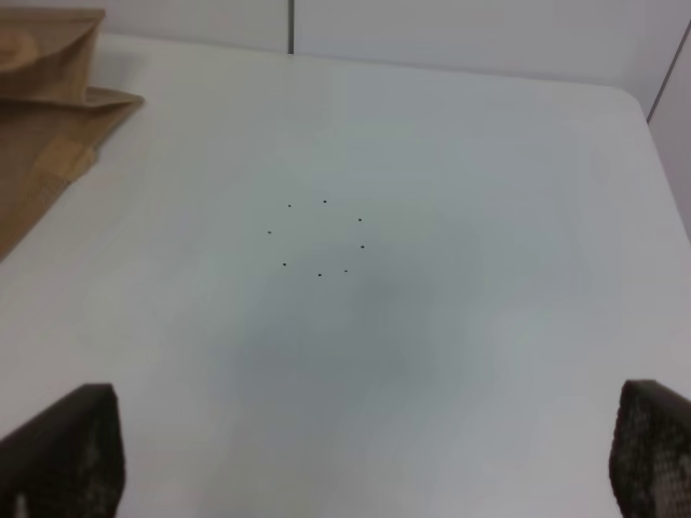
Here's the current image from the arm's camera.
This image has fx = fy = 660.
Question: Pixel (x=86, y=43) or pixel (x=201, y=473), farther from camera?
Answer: pixel (x=86, y=43)

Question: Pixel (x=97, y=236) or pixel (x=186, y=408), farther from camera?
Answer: pixel (x=97, y=236)

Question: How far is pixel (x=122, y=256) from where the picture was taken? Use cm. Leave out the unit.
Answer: 50.2

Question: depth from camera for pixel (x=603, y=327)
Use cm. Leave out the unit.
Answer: 48.4

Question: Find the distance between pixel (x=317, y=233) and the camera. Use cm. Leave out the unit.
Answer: 53.0

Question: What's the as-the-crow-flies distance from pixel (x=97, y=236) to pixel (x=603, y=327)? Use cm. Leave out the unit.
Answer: 38.7

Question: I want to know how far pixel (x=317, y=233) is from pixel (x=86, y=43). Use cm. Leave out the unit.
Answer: 31.9

